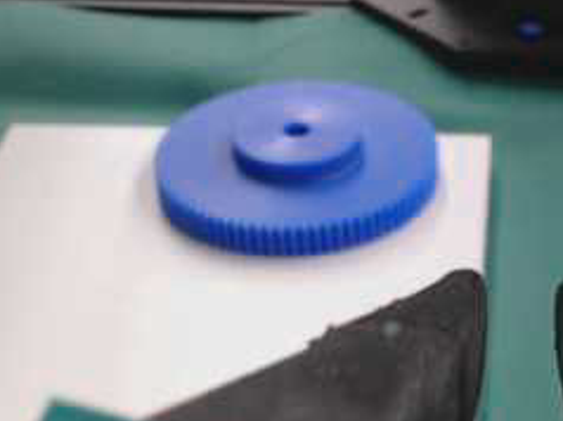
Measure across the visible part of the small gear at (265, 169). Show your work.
True size ≈ 11.6 cm
Opposite edges: (157, 169), (436, 169)
Apparent size = 436 - 157 = 279 px
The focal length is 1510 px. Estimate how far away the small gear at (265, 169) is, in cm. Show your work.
Depth = focal length * true size / apparent size = 1510 * 11.6 / 279 = 62.8 cm
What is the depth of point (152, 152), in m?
0.671
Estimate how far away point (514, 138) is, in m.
0.683
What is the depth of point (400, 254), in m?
0.603
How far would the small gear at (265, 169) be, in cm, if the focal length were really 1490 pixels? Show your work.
Depth = focal length * true size / apparent size = 1490 * 11.6 / 279 = 61.9 cm
